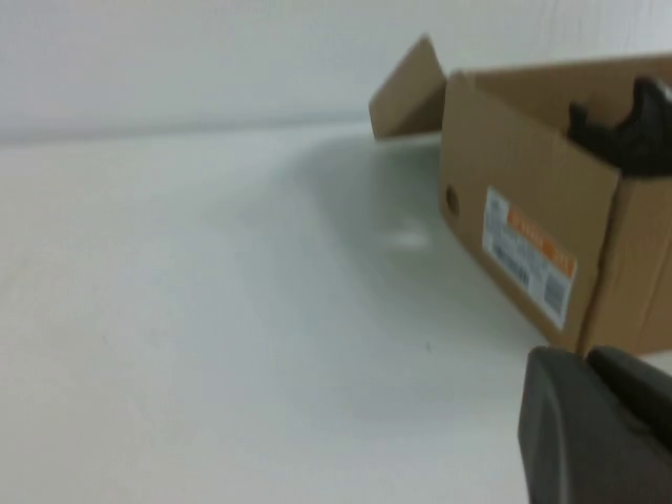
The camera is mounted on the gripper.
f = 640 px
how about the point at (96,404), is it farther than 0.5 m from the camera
Nope.

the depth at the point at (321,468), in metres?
That's 0.319 m.

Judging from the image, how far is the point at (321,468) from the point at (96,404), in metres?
Close to 0.138 m.

